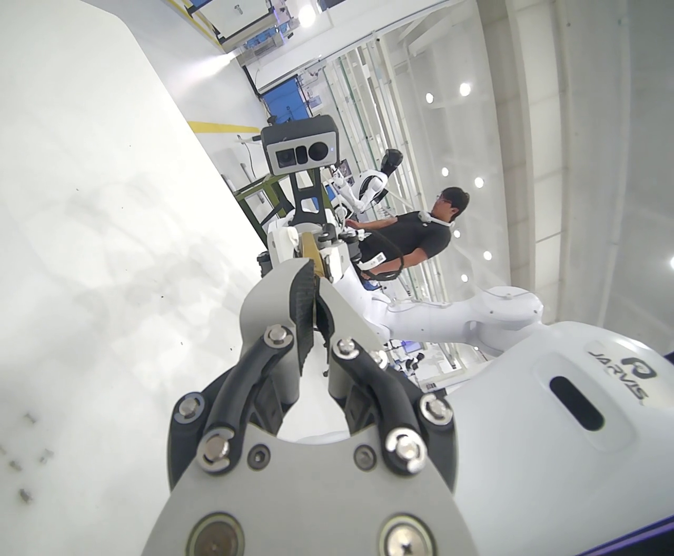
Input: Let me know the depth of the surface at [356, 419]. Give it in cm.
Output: 8.4 cm
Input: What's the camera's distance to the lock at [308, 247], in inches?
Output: 6.0 in
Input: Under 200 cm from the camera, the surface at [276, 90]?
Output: no
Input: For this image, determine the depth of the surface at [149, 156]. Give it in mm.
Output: 371 mm
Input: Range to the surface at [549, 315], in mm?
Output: 4548 mm
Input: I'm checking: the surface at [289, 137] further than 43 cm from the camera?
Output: no
